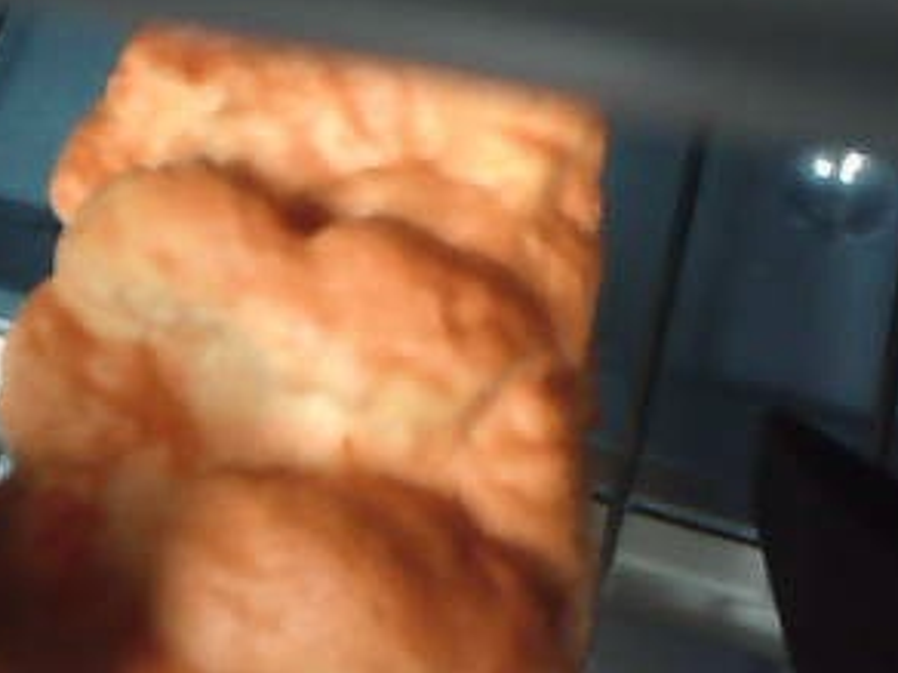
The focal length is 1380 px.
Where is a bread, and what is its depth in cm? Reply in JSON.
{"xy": [266, 603], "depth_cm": 9.9}
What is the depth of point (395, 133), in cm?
11.3
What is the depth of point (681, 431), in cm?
18.4
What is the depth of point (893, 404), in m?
0.185
